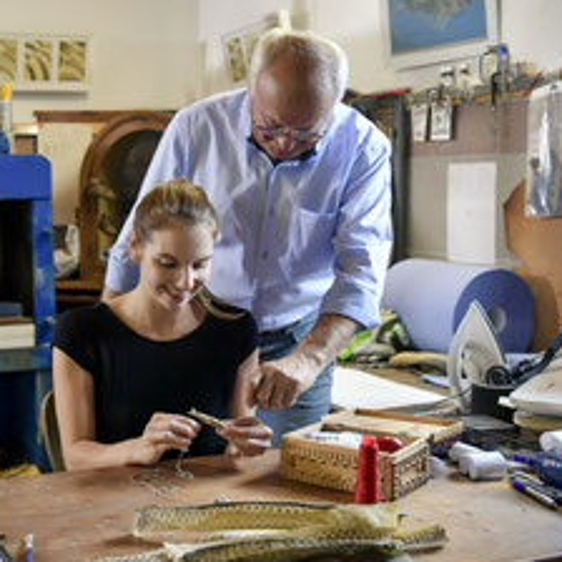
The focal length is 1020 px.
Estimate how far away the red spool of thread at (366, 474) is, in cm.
178.3
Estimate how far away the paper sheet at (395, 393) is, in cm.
328.7
